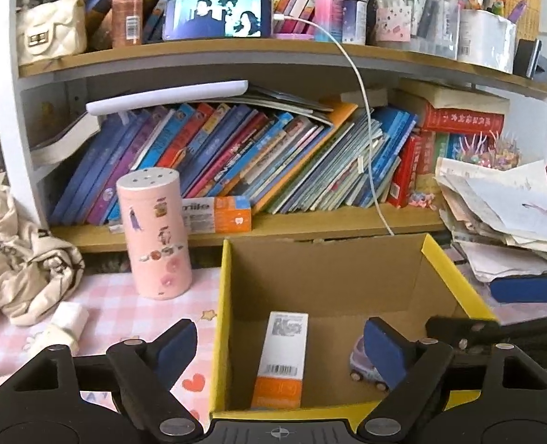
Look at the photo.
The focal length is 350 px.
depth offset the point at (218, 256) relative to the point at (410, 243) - 18 centimetres
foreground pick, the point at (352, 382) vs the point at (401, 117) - The point at (352, 382)
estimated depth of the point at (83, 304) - 41 centimetres
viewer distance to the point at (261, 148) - 56 centimetres
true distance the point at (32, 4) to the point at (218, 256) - 52 centimetres
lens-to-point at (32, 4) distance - 35 centimetres
